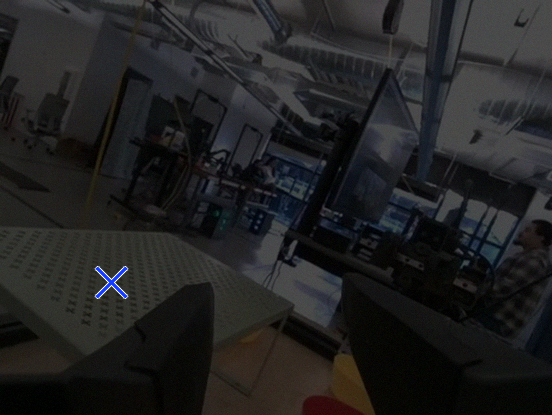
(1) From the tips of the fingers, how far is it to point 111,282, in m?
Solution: 0.250 metres
